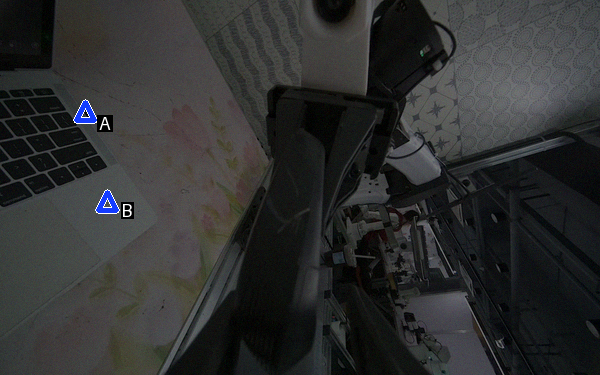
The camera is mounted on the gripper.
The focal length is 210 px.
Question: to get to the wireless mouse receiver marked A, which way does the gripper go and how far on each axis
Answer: Left 27.8 cm / up 4.1 cm / forward 22.6 cm.

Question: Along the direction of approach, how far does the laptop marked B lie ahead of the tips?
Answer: 16.9 cm.

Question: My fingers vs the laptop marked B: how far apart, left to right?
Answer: Left 24.3 cm.

